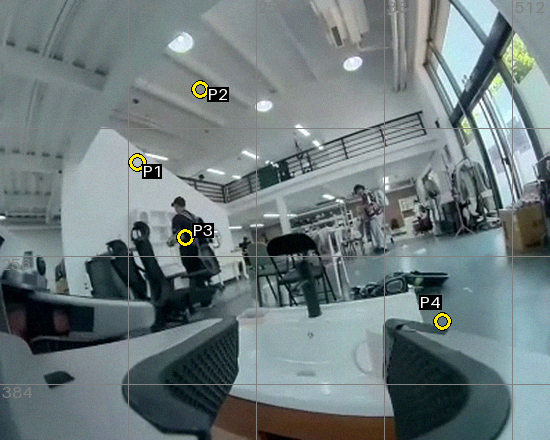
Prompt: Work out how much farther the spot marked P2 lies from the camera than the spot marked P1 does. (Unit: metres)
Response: ~1.89 metres

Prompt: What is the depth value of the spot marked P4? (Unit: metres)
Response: ~0.91 metres

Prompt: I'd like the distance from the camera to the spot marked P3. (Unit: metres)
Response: ~2.78 metres

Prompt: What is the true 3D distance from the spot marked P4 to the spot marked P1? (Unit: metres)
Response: ~4.83 metres

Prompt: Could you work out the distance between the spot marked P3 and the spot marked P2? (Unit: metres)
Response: ~5.02 metres

